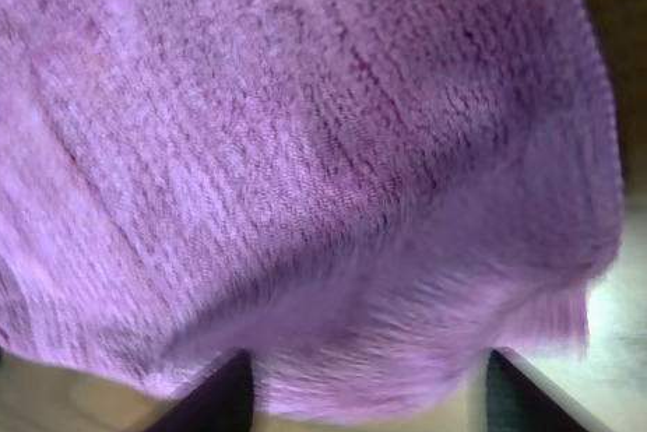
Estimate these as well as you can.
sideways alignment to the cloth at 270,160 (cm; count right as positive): -2.7
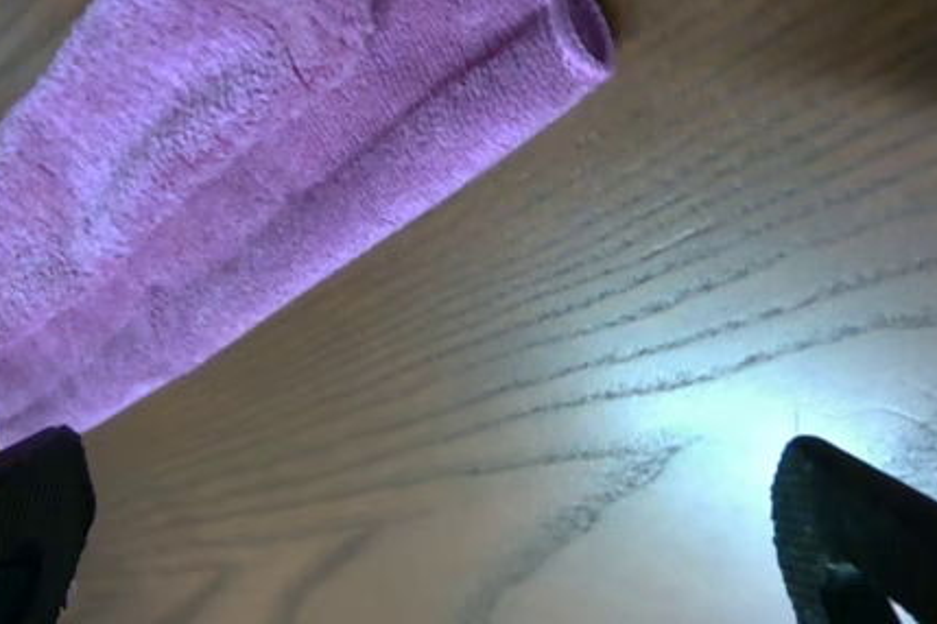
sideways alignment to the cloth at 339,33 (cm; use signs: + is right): -2.1
